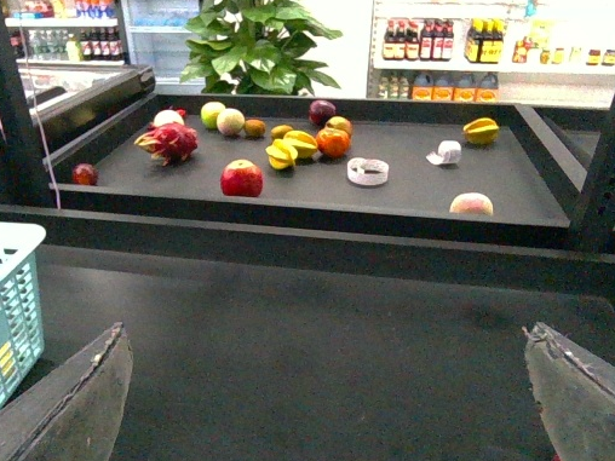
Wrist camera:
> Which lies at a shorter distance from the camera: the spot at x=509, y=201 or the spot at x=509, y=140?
the spot at x=509, y=201
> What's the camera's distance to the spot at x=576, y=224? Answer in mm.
about 797 mm
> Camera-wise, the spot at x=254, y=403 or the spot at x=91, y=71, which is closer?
the spot at x=254, y=403
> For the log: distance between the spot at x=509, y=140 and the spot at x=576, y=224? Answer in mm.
about 625 mm
